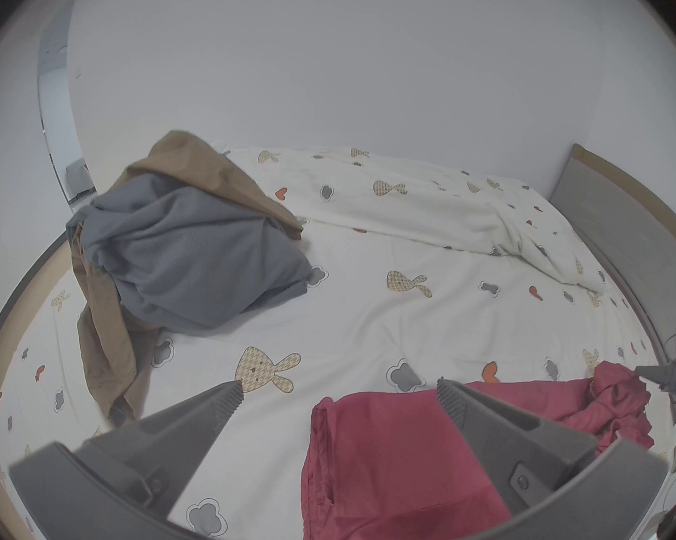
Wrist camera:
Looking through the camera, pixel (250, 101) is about 0.675 metres away.
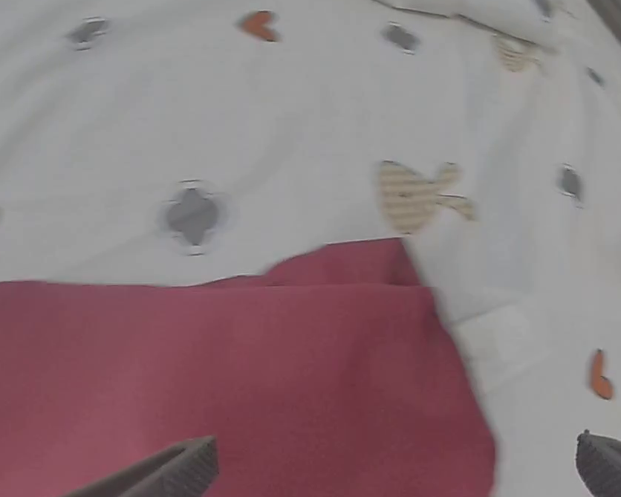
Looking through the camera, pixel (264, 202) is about 0.254 metres away.
